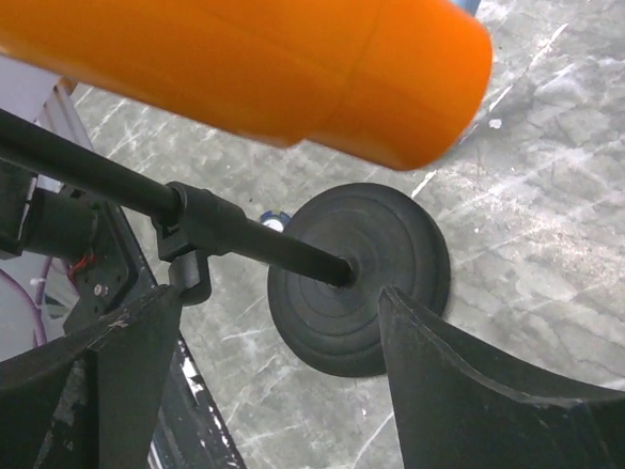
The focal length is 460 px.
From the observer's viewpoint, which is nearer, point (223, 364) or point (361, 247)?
point (361, 247)

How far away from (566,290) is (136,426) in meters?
0.19

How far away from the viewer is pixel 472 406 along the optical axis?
0.07 m

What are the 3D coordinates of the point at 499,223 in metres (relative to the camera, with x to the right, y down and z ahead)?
(0.096, -0.005, 0.242)

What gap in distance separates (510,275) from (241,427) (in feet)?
0.64

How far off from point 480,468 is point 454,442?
0.01m

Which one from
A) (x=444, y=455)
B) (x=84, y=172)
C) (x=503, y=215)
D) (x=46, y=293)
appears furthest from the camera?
(x=46, y=293)

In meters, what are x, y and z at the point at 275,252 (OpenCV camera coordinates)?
(-0.017, 0.008, 0.203)

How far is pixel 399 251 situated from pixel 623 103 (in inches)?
4.99

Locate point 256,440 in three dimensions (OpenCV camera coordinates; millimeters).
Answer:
(-36, 132, 294)

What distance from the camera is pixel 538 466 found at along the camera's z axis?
57 millimetres

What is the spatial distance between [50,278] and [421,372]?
0.52 m

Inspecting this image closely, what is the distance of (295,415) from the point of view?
282 mm

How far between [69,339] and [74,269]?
0.40 m

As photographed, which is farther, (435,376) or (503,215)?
(503,215)

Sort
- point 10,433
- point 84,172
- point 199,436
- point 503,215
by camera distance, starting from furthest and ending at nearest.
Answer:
point 199,436 → point 503,215 → point 84,172 → point 10,433

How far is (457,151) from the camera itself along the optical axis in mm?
266

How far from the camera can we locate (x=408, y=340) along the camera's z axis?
111 millimetres

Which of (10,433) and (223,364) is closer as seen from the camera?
(10,433)

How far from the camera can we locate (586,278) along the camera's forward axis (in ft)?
0.70

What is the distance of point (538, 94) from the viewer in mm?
248

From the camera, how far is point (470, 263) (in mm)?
245

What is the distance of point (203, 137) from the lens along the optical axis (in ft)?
1.35
